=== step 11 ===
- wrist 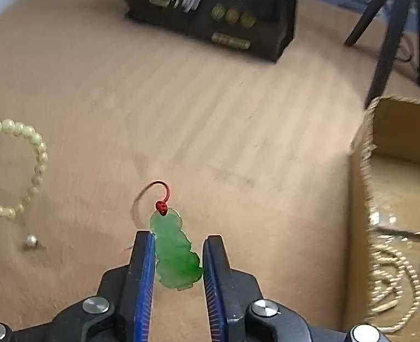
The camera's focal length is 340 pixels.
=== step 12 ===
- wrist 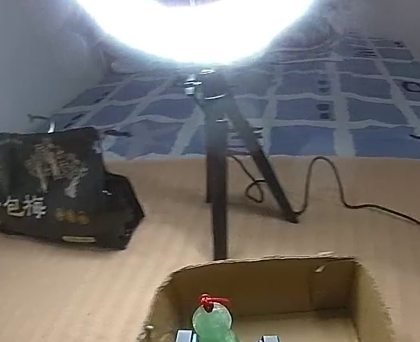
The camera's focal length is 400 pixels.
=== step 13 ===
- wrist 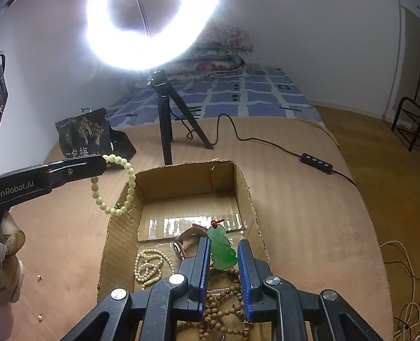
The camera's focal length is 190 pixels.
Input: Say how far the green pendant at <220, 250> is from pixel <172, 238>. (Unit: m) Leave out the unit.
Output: 0.152
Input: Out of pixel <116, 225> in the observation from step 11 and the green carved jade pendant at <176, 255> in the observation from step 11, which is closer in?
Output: green carved jade pendant at <176, 255> in the observation from step 11
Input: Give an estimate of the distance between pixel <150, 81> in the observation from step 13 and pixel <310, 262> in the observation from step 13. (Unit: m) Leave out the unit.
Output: 0.405
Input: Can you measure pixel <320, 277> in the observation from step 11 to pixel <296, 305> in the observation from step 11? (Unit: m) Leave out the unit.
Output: 0.027
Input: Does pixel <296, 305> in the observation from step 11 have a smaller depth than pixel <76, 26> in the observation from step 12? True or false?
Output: true
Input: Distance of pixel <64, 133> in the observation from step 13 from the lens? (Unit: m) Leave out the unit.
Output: 0.408
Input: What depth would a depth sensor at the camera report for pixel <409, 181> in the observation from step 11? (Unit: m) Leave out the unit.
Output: 0.266
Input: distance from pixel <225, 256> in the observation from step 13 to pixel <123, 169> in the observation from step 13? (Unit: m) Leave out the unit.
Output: 0.372
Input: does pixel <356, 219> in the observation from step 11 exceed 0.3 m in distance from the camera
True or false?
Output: false
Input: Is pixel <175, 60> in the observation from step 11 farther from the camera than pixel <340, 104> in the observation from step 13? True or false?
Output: false
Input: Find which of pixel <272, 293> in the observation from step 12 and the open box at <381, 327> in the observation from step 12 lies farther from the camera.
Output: pixel <272, 293> in the observation from step 12
